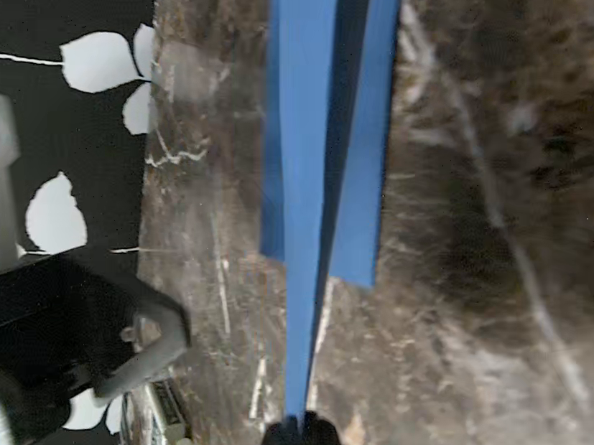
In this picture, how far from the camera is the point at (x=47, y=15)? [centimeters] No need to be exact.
57 cm

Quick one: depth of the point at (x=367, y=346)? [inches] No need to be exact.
7 in

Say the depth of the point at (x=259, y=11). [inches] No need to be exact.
11 in

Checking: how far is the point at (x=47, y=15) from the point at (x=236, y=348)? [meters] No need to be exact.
0.49 m

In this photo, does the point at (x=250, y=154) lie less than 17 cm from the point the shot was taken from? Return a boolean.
false

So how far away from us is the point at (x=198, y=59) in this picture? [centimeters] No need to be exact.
40 cm

